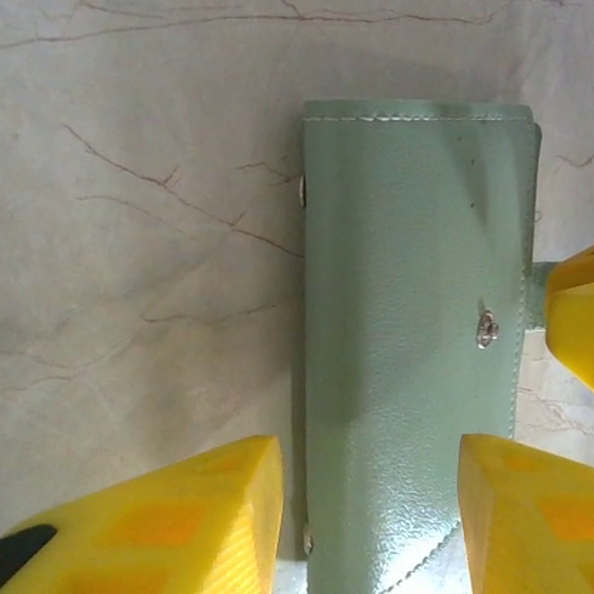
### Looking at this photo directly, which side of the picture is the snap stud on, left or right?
right

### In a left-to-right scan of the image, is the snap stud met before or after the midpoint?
after

